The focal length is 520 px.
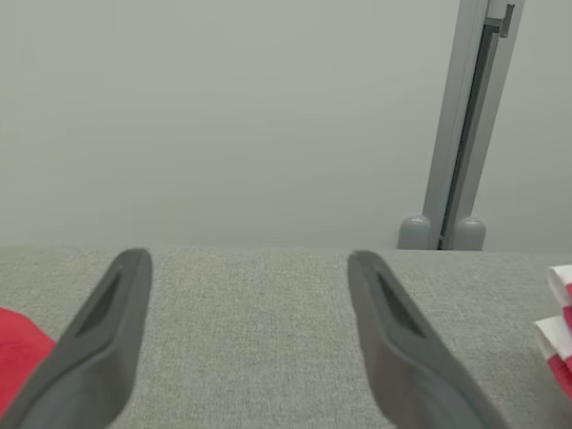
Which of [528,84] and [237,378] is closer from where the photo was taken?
[237,378]

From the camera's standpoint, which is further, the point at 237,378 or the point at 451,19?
the point at 451,19

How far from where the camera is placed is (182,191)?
0.671 meters

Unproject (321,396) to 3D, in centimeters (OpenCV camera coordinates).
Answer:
(1.7, 8.6, 24.3)

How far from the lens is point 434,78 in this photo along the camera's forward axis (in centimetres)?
59.8

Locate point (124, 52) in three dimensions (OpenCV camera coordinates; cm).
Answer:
(-18.5, -18.6, 58.9)

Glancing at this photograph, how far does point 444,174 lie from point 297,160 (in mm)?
184

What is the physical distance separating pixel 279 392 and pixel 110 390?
17.8 centimetres

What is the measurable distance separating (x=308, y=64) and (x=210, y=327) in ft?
1.274

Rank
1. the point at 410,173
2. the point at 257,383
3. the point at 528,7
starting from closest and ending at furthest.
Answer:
the point at 257,383, the point at 528,7, the point at 410,173

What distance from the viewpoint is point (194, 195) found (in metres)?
0.673

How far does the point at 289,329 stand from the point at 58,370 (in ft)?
0.732

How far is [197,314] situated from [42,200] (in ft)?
1.560

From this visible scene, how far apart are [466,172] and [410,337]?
0.612 metres

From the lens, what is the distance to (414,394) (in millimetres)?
74

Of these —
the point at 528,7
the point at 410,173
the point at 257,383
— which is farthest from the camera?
the point at 410,173

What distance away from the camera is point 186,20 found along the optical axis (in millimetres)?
572

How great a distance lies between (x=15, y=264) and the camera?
0.370 metres

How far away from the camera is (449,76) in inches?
23.49

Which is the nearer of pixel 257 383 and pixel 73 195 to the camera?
pixel 257 383

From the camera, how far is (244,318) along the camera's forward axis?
0.298 metres

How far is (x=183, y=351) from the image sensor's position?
0.269 metres

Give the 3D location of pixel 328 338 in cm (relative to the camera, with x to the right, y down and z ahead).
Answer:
(2.3, 6.8, 28.2)
